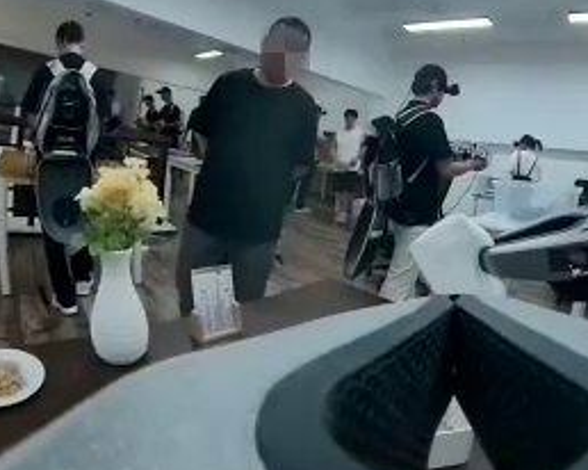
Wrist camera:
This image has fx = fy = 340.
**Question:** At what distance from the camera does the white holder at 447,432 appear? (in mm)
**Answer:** Approximately 427 millimeters.

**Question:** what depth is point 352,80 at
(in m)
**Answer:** About 4.971 meters.

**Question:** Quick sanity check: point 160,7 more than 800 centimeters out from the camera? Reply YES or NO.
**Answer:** NO

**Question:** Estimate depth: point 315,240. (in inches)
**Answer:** I'd say 172.5 inches.

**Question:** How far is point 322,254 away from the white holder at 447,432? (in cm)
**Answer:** Approximately 348.8 centimeters.

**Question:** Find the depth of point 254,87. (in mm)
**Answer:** Close to 1357 millimeters.

